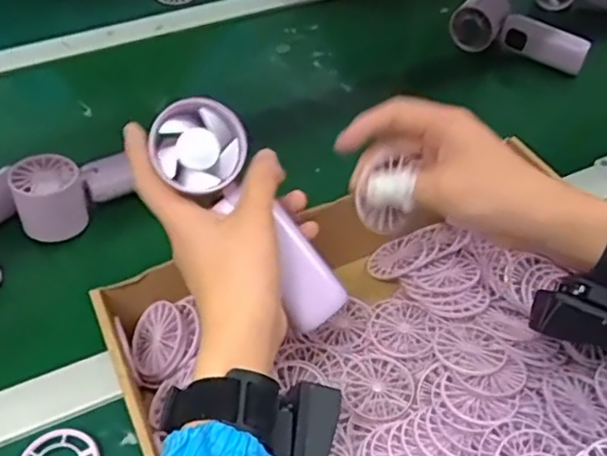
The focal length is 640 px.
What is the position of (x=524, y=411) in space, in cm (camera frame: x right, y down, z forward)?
(14.5, 12.0, 40.4)

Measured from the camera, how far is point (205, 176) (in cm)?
38.4

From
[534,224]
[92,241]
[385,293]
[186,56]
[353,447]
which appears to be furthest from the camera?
[186,56]

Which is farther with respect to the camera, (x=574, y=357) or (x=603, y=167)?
(x=603, y=167)

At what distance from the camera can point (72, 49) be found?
783mm

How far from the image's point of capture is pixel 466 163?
36.7 centimetres

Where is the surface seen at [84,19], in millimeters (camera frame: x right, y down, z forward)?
(-276, -263, 842)

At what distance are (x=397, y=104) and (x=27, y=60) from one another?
553 mm

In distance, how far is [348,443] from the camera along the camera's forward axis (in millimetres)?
418

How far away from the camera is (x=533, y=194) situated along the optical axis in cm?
36.0

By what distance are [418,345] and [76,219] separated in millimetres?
316

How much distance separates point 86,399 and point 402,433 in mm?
224

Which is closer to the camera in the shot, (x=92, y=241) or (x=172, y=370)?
(x=172, y=370)

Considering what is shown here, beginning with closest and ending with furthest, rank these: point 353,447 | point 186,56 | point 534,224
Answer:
1. point 534,224
2. point 353,447
3. point 186,56

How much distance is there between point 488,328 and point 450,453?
0.365 ft

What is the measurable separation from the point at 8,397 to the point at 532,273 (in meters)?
0.394

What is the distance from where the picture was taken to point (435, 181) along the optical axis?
1.233 ft

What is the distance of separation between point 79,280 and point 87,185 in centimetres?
8.6

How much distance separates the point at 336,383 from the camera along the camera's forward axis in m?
0.445

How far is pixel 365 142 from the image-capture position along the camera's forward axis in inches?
15.79

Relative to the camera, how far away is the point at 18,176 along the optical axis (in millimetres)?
549

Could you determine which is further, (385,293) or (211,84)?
(211,84)

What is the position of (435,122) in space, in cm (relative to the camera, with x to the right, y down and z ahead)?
(8.0, -6.4, 38.7)
